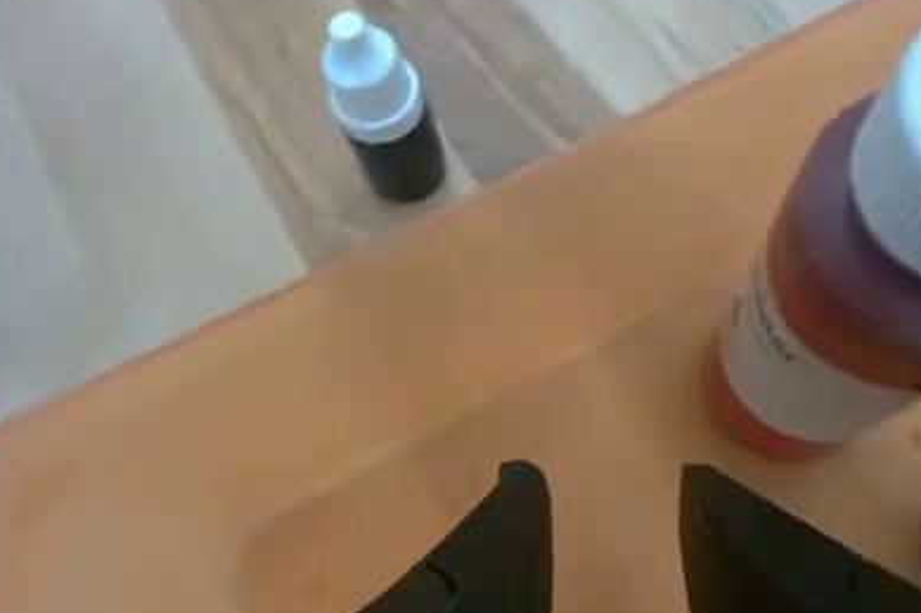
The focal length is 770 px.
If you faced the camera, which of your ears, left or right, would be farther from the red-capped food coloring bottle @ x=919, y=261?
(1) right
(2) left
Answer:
1
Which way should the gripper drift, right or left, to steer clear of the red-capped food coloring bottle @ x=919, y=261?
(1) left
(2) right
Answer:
1
